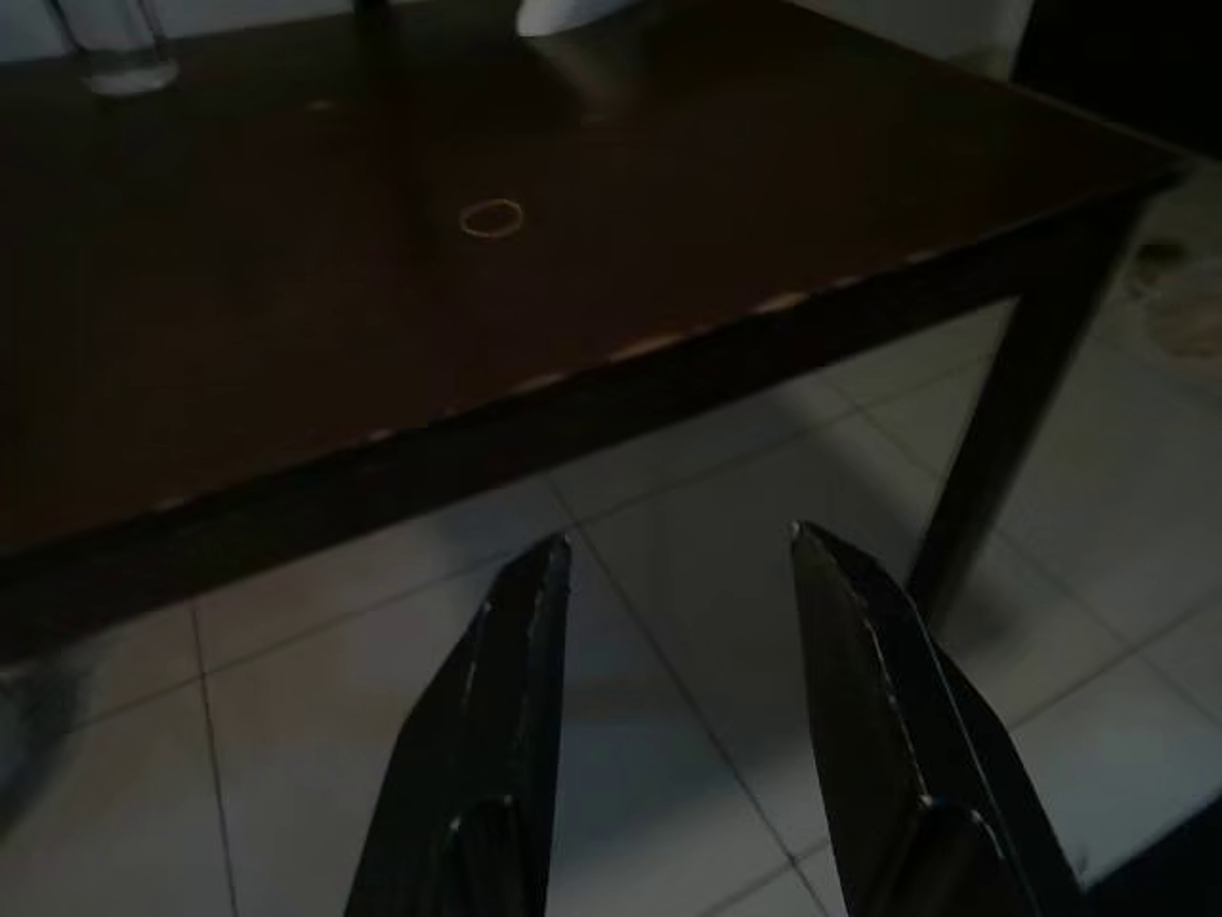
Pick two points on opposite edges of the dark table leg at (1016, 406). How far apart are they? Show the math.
Actual span ≈ 4.9 cm
Endpoints: (982, 390), (1041, 418)
Span in the image = √((1041 − 982)² + (418 − 390)²) = 65 px
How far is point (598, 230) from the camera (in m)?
0.417
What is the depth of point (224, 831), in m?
0.869
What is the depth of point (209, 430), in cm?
31.9
